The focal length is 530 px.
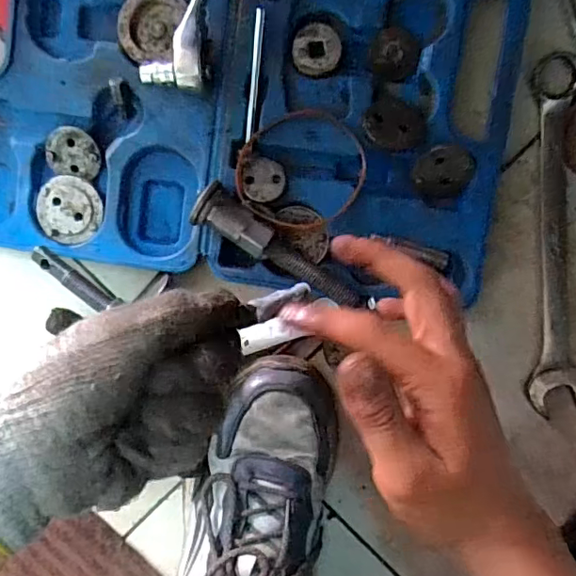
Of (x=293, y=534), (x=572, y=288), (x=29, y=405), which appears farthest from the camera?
(x=572, y=288)

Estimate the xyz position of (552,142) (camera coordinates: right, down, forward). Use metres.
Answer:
(0.188, -0.104, 0.381)

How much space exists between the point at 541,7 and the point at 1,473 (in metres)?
0.412

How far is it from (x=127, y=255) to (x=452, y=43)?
0.272m

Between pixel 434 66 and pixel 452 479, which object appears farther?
pixel 434 66

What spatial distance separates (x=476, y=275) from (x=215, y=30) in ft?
0.815

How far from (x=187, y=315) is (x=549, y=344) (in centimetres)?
28.5

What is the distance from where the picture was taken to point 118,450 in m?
0.240

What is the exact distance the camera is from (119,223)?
39.6cm

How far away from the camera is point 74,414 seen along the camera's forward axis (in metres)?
0.218

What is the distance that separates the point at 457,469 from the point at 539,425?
21.3 cm

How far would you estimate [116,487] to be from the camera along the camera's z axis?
9.57 inches

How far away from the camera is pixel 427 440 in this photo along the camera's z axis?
22.7cm

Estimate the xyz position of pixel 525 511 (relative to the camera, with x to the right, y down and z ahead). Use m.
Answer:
(0.108, 0.102, 0.243)

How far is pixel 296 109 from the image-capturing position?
0.371 meters

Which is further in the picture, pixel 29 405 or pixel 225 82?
pixel 225 82

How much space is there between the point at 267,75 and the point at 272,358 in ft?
0.649

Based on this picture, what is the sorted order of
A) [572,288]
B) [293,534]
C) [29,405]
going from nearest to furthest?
[29,405] → [293,534] → [572,288]

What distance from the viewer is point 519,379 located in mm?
396

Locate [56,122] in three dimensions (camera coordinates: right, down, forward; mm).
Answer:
(-169, -120, 389)

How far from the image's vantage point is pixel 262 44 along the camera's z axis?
0.362 meters

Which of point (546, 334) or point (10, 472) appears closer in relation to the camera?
point (10, 472)

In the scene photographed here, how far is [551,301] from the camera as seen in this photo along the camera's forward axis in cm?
39.4
